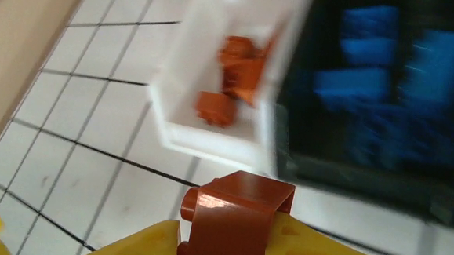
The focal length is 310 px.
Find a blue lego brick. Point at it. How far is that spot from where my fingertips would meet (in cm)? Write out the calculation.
Where the fingertips would meet: pixel (219, 237), depth ≈ 9.3 cm
Blue lego brick: pixel (340, 88), depth ≈ 23.8 cm
Forward = object depth - fingertip depth = 23.8 - 9.3 = 14.5 cm
Right of the fingertips ≈ 9.7 cm
Down from the fingertips ≈ -6.1 cm
Total distance = √(forward² + right² + down²) = √(14.5² + 9.7² + (-6.1)²) = 18.5 cm
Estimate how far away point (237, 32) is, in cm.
35.6
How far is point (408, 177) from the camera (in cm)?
18.4
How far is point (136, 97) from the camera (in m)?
0.404
